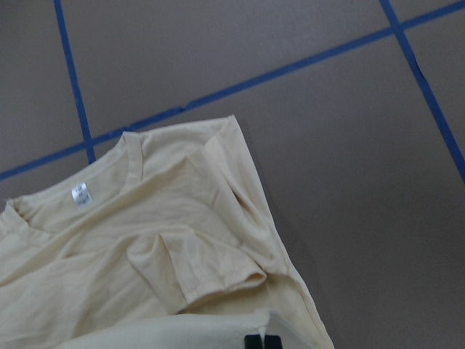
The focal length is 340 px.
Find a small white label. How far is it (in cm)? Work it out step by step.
Pixel: (81, 195)
Edge pixels: (76, 186), (86, 205)
Apparent size = sqrt((86 - 76)^2 + (205 - 186)^2) = 21 px
Real size: about 2.8 cm
Distance = focal length * real size / apparent size = 340 * 2.8 / 21 = 45.3 cm
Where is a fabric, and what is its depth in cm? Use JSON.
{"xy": [175, 235], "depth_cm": 38.3}
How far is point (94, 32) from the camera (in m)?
0.469
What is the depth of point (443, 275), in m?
0.327
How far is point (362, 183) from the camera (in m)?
0.360
